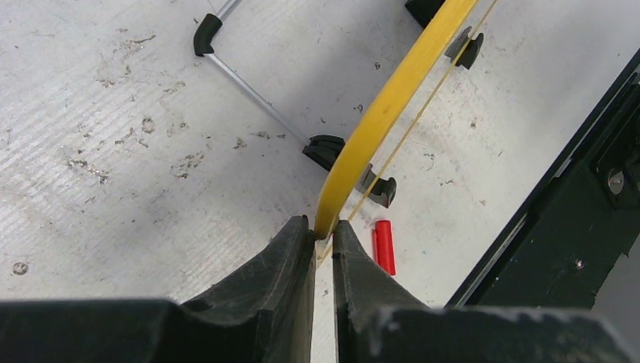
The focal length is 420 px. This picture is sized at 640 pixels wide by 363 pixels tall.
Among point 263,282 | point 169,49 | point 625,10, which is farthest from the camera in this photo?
point 625,10

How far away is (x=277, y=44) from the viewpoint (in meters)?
0.280

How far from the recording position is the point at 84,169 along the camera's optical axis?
234 mm

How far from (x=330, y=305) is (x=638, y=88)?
54.7 cm

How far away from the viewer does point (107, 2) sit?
0.237 m

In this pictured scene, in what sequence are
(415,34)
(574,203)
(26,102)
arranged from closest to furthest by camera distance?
(26,102) < (415,34) < (574,203)

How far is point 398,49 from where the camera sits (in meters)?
0.323

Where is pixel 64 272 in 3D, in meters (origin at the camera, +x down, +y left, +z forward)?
(0.049, 0.137, 0.231)

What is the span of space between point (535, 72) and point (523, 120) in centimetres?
5.0

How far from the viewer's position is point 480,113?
0.366m

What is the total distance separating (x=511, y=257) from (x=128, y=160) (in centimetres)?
33.3

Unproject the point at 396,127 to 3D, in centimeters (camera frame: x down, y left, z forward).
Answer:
(-4.2, -6.0, 32.6)

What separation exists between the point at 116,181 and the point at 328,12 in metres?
0.179

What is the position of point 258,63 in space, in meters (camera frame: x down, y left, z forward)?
(-0.077, 0.040, 0.275)

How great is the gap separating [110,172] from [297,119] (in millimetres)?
119

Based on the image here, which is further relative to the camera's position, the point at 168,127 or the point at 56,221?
the point at 168,127

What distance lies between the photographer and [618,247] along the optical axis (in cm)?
46.2

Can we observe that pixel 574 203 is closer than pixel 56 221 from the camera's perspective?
No

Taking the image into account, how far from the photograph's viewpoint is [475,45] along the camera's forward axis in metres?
0.339

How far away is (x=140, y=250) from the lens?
247 millimetres

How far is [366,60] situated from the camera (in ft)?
1.020

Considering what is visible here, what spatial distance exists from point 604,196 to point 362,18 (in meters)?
0.340

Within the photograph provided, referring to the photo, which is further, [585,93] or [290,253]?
[585,93]
